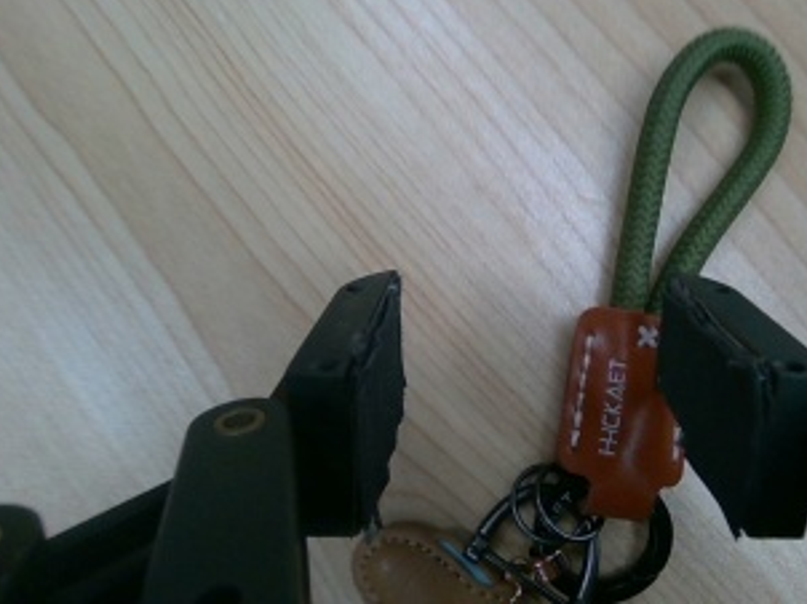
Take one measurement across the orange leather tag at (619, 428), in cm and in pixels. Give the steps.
Actual size ≈ 3.9 cm
Edges: (619, 308), (619, 517)
Size in pixels = 517 - 308 = 209 px
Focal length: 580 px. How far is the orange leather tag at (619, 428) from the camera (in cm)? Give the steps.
Distance = focal length · actual size / size in pixels = 580 · 3.9 / 209 = 10.8 cm
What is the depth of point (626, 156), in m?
0.13
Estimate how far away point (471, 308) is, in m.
0.12
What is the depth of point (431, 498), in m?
0.12
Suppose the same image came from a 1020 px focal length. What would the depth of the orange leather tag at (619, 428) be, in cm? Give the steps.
Distance = focal length · actual size / size in pixels = 1020 · 3.9 / 209 = 19.0 cm
